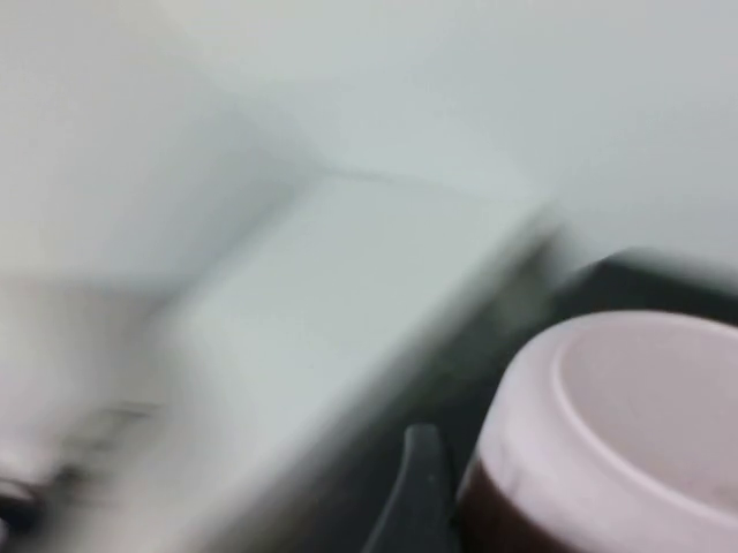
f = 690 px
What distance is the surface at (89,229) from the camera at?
93.2 centimeters.
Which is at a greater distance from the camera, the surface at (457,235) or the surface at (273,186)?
The surface at (273,186).
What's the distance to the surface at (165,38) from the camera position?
94.7 centimeters.
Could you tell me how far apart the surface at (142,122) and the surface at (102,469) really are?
46.2 centimeters.
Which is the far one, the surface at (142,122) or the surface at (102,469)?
The surface at (142,122).
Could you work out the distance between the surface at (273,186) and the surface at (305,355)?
40.1 centimeters.
